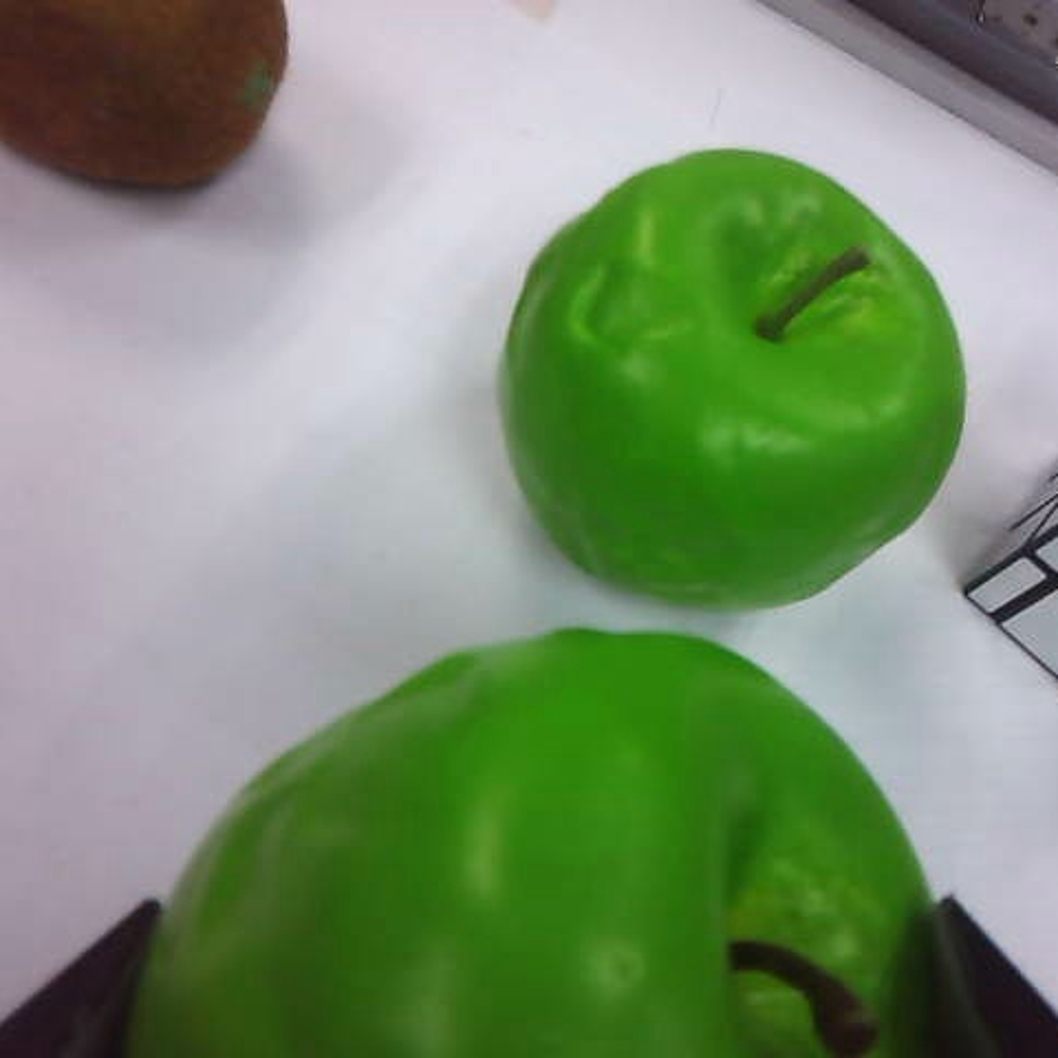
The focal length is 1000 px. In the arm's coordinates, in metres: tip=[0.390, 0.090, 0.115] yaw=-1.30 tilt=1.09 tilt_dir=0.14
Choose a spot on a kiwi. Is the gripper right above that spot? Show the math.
Kiwi: at (111, 89)
Where the gripper would land: (551, 915)
Error right in the image ~ -0.084 m
Error up in the image ~ 0.139 m
Image right, in the arm's axes = (cos(yaw), sin(yaw)) = (cos(-1.30), sin(-1.30)) = (0.267, -0.964)
Image up, in the arm's axes = (-sin(yaw), cos(yaw)) = (0.964, 0.267)
Move = error right * image right + error up * image up = -0.084 * (0.267, -0.964) + 0.139 * (0.964, 0.267) = (0.112, 0.118) m
Goal = tip + move = (0.390, 0.090) + (0.112, 0.118) = (0.502, 0.208) m
Distance to move = sqrt(0.112**2 + 0.118**2) = 0.163 m
Lined up (within 0.02 m)? 0.163 >= 0.02, so no
